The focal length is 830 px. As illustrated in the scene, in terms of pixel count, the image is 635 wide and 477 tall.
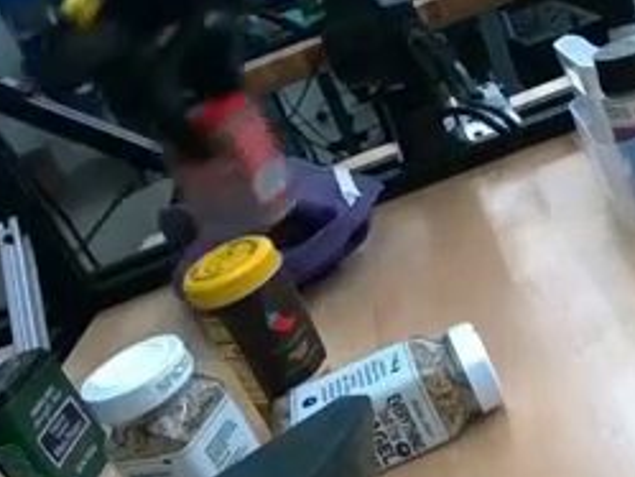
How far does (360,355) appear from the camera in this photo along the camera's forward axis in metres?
0.524

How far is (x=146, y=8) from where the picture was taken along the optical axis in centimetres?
51.9

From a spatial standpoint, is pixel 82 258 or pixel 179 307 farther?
pixel 82 258

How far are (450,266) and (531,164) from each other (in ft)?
0.554

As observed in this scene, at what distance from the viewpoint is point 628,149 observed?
478mm

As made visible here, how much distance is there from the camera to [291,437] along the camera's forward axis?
0.091 metres

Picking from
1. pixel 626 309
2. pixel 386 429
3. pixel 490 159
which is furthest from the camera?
pixel 490 159

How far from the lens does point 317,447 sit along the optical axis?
86 mm

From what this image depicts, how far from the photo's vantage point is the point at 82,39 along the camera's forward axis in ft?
1.654

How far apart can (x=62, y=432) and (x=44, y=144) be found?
39.8 centimetres

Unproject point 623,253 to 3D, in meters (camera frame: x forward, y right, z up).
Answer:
(0.493, 0.192, -0.009)

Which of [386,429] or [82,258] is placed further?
[82,258]

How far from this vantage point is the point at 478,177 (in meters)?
0.726

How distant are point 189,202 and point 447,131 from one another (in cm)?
27.5

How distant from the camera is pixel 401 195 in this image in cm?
77.0

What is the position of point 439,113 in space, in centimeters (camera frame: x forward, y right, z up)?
(76.2, 11.5, 11.6)

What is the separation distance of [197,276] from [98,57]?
156 millimetres

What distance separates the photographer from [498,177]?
70.4 cm

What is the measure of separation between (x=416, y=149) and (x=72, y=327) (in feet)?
1.213

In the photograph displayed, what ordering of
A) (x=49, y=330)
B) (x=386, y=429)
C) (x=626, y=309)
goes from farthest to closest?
(x=49, y=330) → (x=626, y=309) → (x=386, y=429)

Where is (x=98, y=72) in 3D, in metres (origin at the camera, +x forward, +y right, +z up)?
(0.521, -0.123, 0.096)

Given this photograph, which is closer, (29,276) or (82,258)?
(29,276)

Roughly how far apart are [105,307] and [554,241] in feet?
1.571
